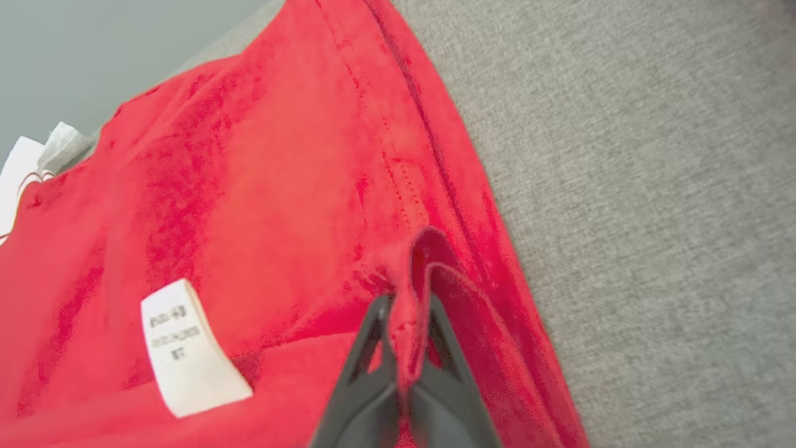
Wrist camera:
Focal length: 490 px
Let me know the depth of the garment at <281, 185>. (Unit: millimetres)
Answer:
169mm
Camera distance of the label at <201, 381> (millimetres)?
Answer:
119mm
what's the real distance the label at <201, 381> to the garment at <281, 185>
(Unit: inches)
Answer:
2.9in
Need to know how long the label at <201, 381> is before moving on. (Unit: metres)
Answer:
0.032m
